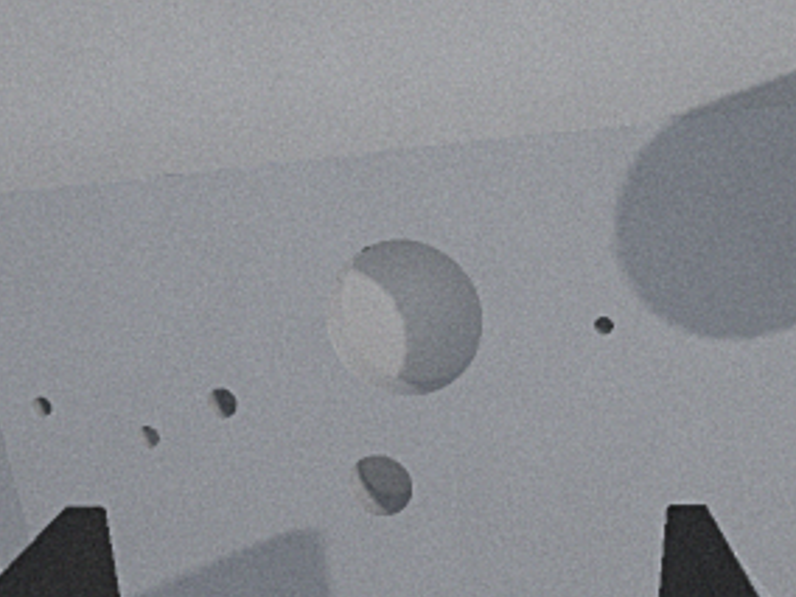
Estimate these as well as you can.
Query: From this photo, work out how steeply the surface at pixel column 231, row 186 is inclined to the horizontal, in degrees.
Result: 0°.
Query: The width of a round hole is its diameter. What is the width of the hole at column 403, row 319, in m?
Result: 0.04 m.
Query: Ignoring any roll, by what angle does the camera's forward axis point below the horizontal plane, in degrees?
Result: 72°.
